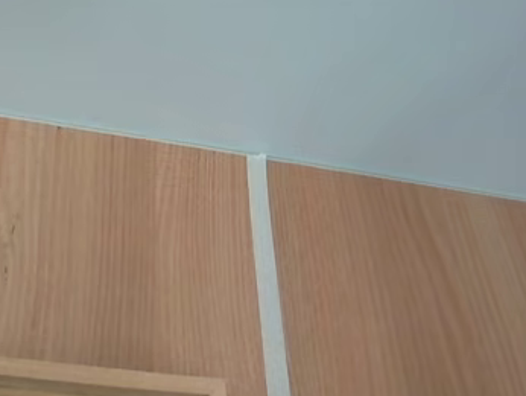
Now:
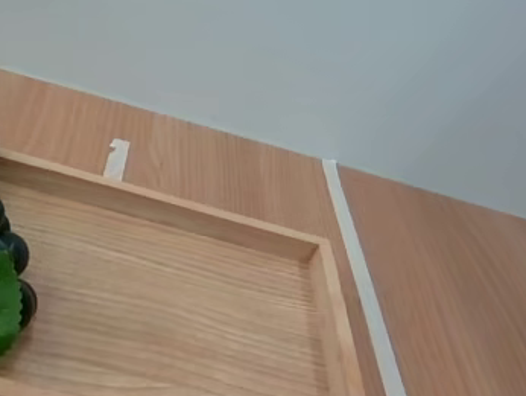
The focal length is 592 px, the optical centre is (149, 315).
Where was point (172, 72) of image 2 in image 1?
[19, 68]
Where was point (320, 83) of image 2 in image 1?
[233, 69]
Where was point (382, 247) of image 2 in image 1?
[312, 318]
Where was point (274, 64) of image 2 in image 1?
[164, 51]
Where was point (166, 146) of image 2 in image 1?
[21, 191]
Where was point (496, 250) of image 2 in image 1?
[466, 277]
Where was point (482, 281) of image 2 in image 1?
[439, 344]
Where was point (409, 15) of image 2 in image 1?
out of view
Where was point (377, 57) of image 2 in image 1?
[315, 33]
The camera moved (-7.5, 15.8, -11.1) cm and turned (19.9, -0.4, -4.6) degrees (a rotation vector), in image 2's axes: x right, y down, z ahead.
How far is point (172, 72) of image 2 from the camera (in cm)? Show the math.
Match in image 1: (19, 68)
Lens distortion: small
Corrected for the turn = (19, 68) rotated by (-19.9, 0.4, 4.6) degrees = (44, 278)
Shift in y = 278 − 72 = 206 px
Pixels from centre = 278 − 315 = -37 px
Depth = (focal length × move down − pixels from centre × move ahead) ÷ shift = (592 × 15.8 − (-37) × (-11.1)) ÷ 206 = (9353.6 − 410.7) ÷ 206 = 8942.9 ÷ 206 = 43.4 cm
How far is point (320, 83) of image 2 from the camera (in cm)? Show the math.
Match in image 1: (233, 69)
Lens distortion: small
Corrected for the turn = (233, 69) rotated by (-19.9, 0.4, 4.6) degrees = (241, 294)
Shift in y = 294 − 83 = 211 px
Pixels from centre = 294 − 315 = -21 px
Depth = (focal length × move down − pixels from centre × move ahead) ÷ shift = (592 × 15.8 − (-21) × (-11.1)) ÷ 211 = (9353.6 − 233.1) ÷ 211 = 9120.5 ÷ 211 = 43.2 cm
